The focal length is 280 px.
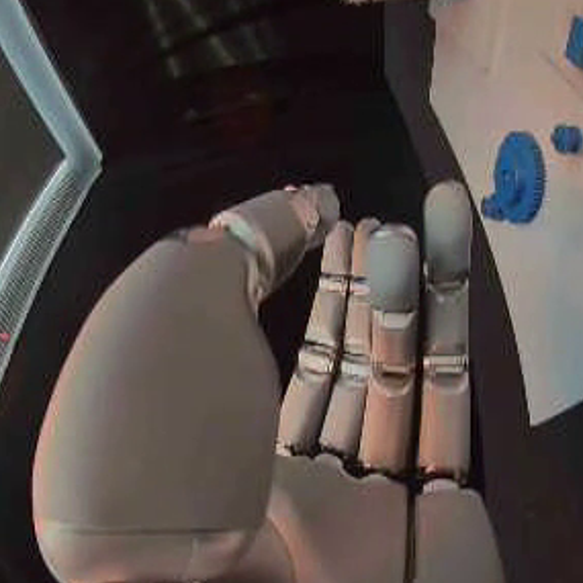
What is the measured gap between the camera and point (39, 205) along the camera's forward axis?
3.423ft

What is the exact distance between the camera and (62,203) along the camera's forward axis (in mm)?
1174

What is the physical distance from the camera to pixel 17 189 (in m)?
0.93

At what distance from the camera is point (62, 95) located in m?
1.14

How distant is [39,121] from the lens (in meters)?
1.01

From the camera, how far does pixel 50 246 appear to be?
3.634 ft

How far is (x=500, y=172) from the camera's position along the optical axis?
19.3cm
